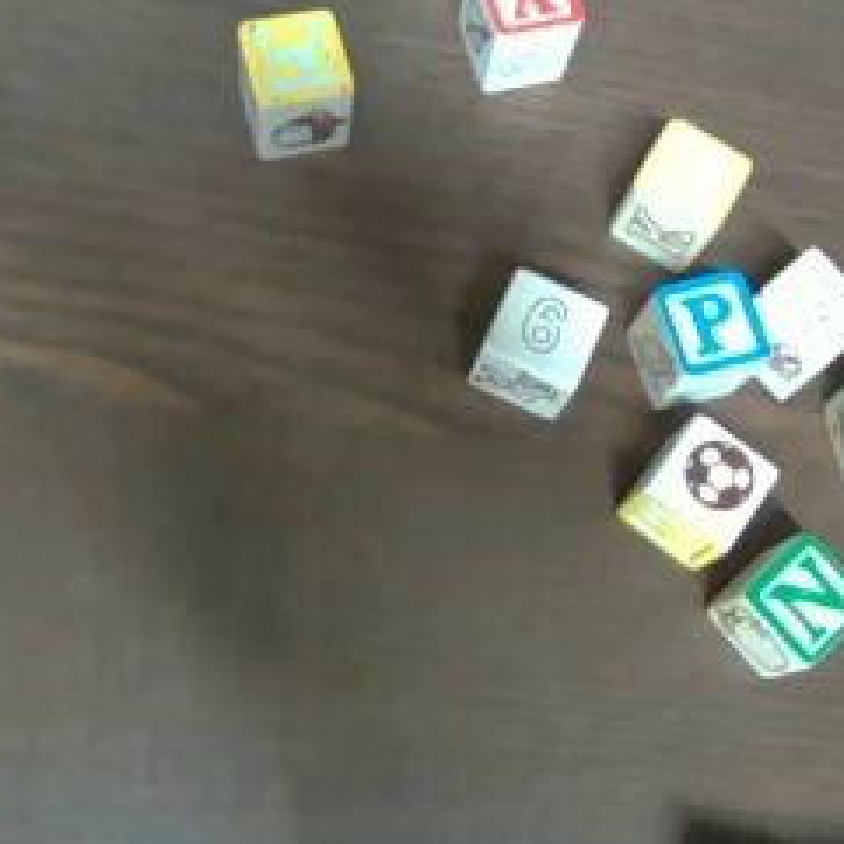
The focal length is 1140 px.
Which horizontal direction in the image must a gripper holding the white cube at (544, 327) go to deliver it to the yellow-faced cube at (295, 78), right or left? left
A gripper sweeps horizontally across the image from the right edge to the left edge. Which does it pass first, the yellow-faced cube at (295, 78) or the white cube at (544, 327)? the white cube
